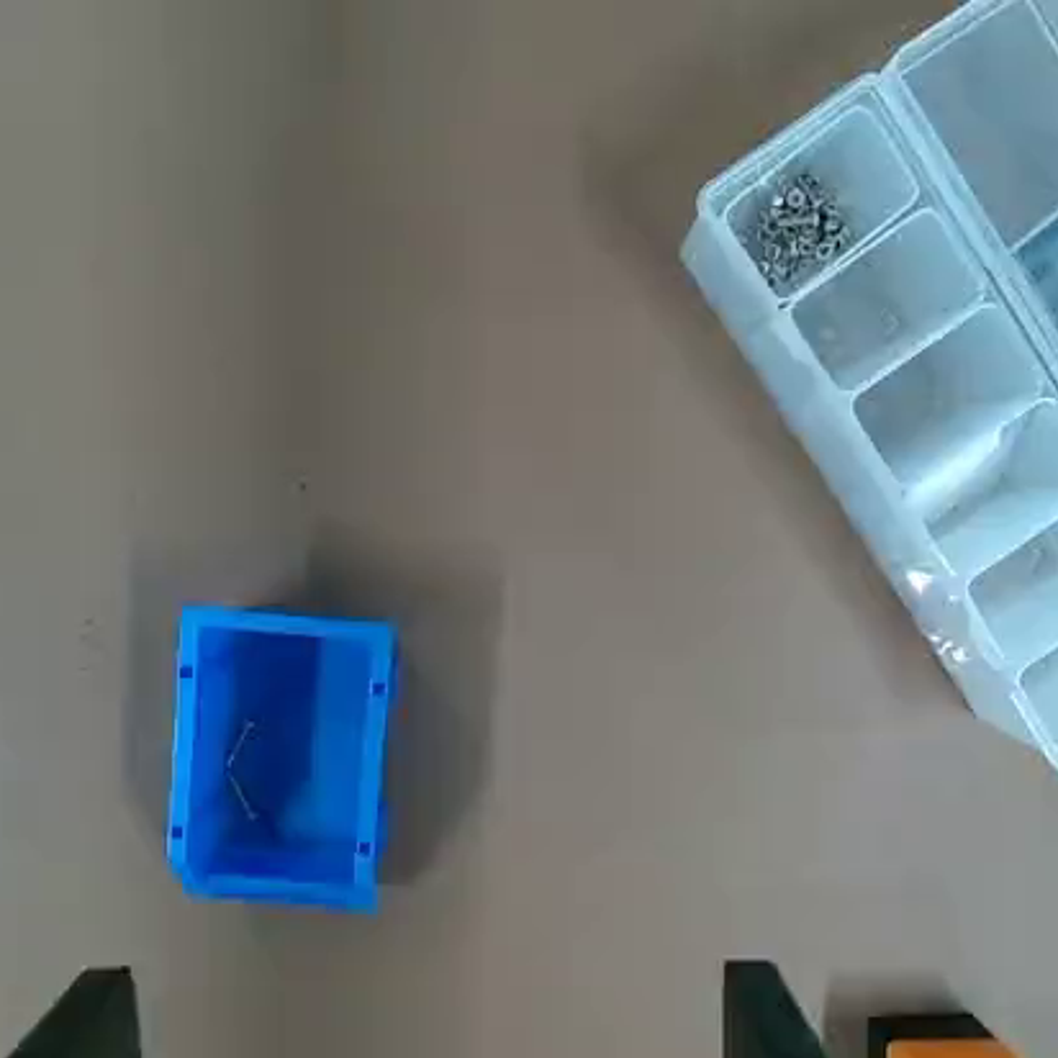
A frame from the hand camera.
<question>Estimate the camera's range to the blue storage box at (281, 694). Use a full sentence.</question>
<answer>From the viewpoint of this photo, the blue storage box at (281, 694) is 0.605 m away.</answer>
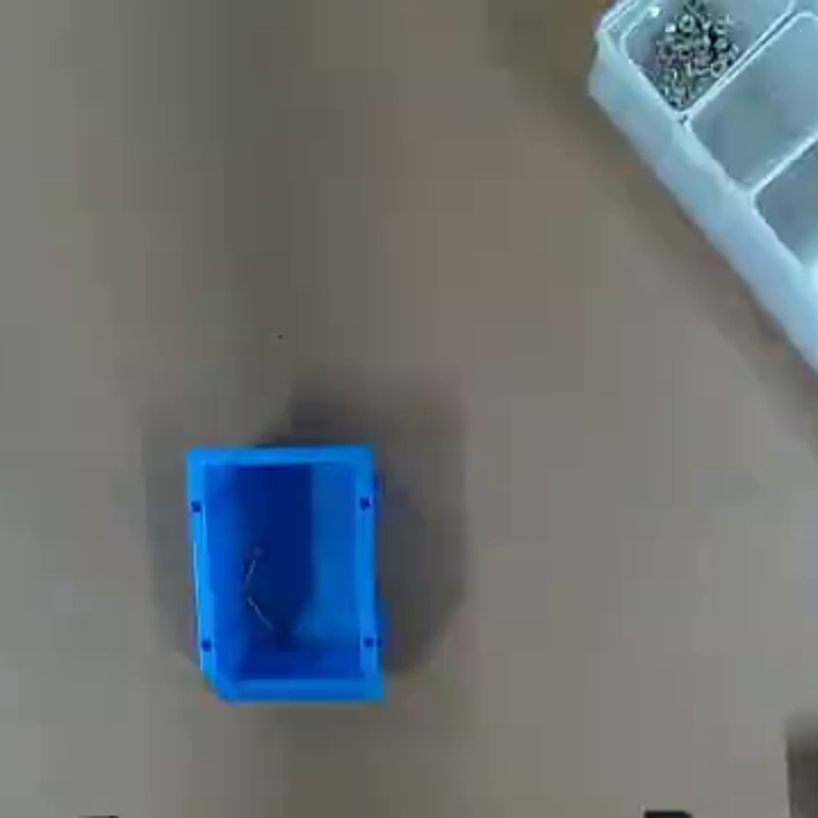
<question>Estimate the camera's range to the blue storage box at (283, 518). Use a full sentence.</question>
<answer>From the viewpoint of this photo, the blue storage box at (283, 518) is 0.618 m away.</answer>
